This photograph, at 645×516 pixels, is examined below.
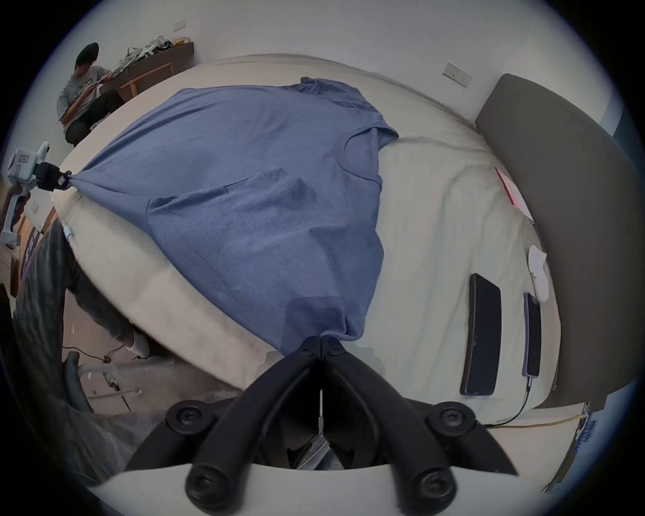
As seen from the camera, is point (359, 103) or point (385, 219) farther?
point (359, 103)

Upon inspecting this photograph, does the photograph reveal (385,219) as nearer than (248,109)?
Yes

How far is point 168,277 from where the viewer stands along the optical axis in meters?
0.15

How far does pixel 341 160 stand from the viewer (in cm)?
25.9

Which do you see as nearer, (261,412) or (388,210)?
(261,412)

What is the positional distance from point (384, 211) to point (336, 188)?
0.219ft

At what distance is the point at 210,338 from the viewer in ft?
0.44

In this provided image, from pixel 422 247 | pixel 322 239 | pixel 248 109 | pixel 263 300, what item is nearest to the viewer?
pixel 263 300

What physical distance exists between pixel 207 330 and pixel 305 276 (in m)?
0.10

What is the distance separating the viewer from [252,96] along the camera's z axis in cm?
34.6

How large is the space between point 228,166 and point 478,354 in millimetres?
402

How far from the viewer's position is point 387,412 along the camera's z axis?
0.04 metres

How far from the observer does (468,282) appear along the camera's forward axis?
0.21 m

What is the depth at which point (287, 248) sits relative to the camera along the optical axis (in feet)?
0.55

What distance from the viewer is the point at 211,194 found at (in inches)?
7.38

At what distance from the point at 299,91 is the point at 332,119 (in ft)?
0.67

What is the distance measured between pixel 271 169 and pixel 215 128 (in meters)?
0.20

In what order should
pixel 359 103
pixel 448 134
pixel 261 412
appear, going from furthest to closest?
pixel 448 134 > pixel 359 103 > pixel 261 412

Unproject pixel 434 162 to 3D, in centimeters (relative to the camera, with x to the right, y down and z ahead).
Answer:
(23.3, -20.0, 32.2)

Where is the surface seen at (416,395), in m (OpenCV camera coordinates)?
(0.091, 0.134, 0.140)

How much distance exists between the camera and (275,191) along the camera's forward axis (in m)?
0.19

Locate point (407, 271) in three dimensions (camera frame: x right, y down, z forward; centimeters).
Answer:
(9.3, 1.5, 19.6)

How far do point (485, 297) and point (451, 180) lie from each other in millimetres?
235
